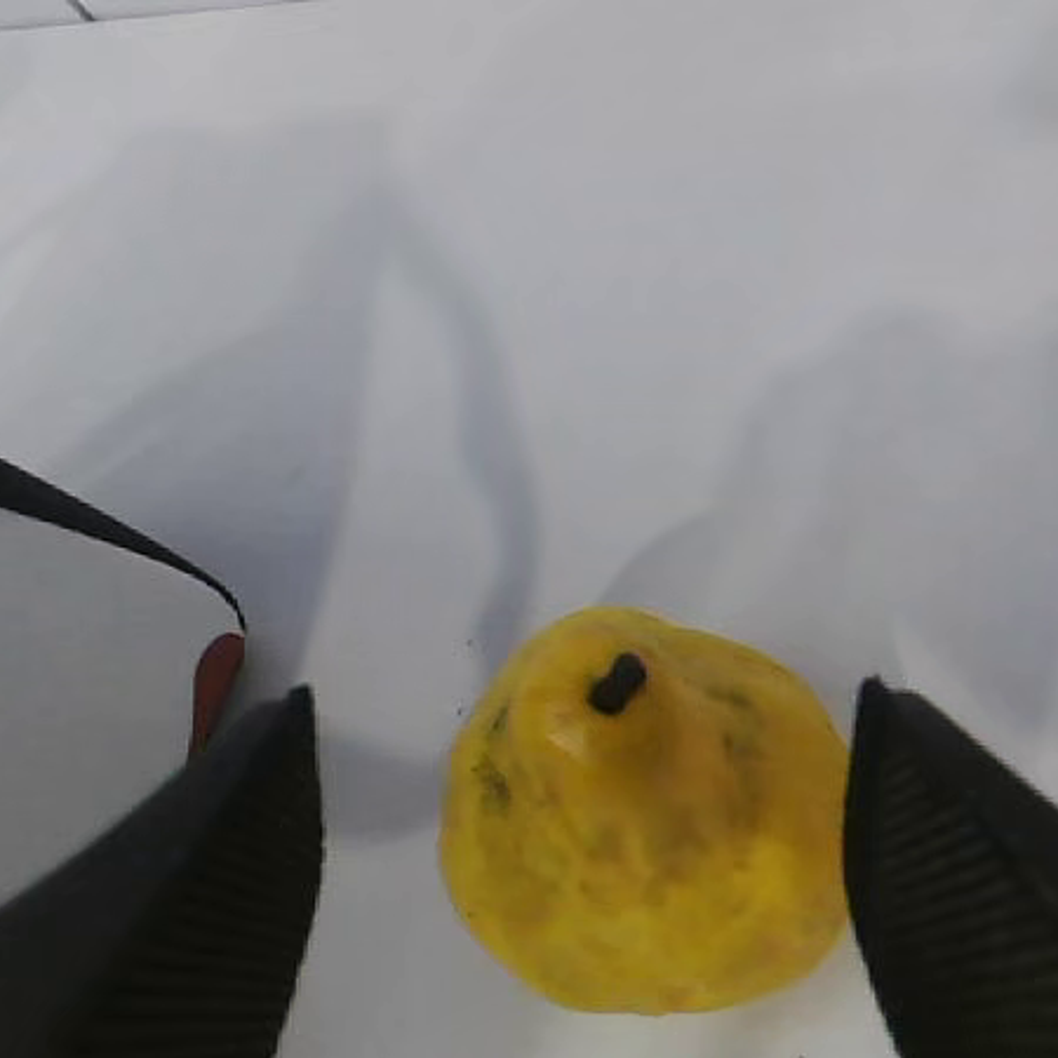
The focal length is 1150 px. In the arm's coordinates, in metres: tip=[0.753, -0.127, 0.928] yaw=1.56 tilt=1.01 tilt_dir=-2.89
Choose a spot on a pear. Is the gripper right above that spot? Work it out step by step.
Pear: pixel (643, 812)
Where the gripper would land: (726, 882)
Gap right in the picture ~ -0.006 m
Gap up in the picture ~ 0.006 m
Picture right, in the arm's axes = (cos(yaw), sin(yaw)) = (cos(1.56), sin(1.56)) = (0.011, 1.000)
Picture up, in the arm's axes = (-sin(yaw), cos(yaw)) = (-1.000, 0.011)
Move = gap right * picture right + gap up * picture up = -0.006 * (0.011, 1.000) + 0.006 * (-1.000, 0.011) = (-0.006, -0.006) m
Target = tip + move = (0.753, -0.127) + (-0.006, -0.006) = (0.747, -0.133) m
Length of the move = sqrt((-0.006)**2 + (-0.006)**2) = 0.008 m
Lined up (within 0.02 m)? 0.008 < 0.02, so yes
